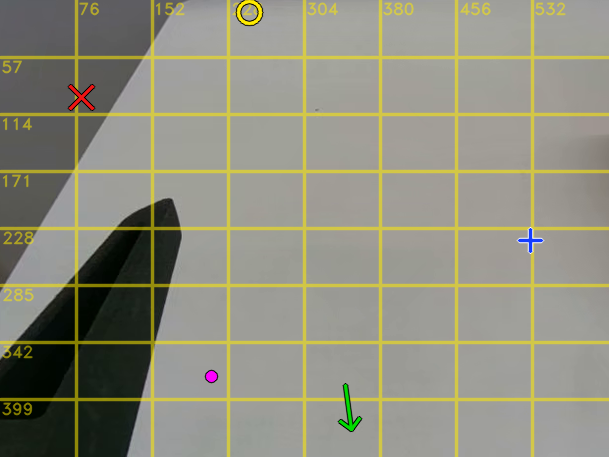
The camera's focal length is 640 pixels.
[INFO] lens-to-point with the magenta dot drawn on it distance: 0.339m.
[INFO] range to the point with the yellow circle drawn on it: 0.674m.
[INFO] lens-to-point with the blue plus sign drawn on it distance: 0.385m.
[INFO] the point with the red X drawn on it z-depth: 0.844m.
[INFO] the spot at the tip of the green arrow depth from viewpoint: 0.305m.
